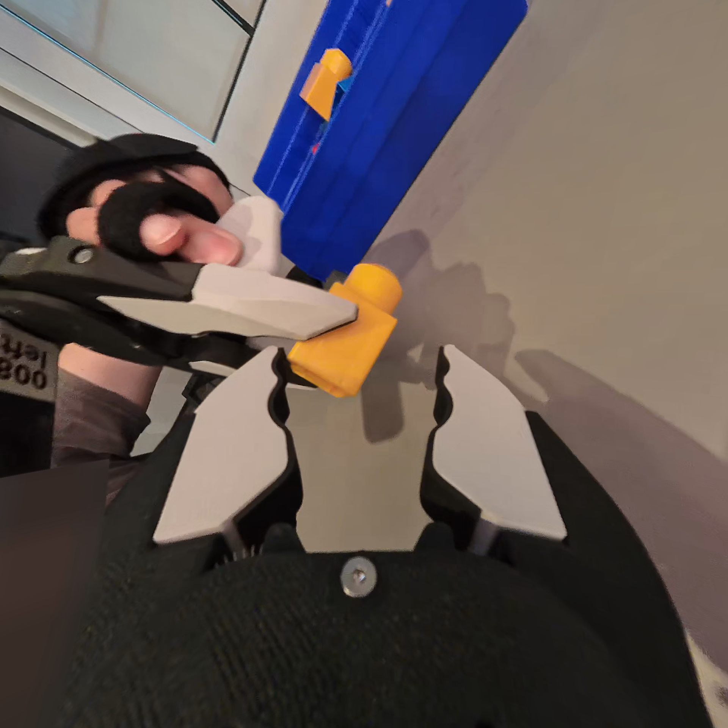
distance from the spot at <530, 22> to the spot at <616, 146> (metres): 0.165
shallower of the spot at <25, 67> and the spot at <329, 391>: spot at <329, 391>
deeper object, the spot at <616, 146> vs the spot at <335, 226>: spot at <335, 226>
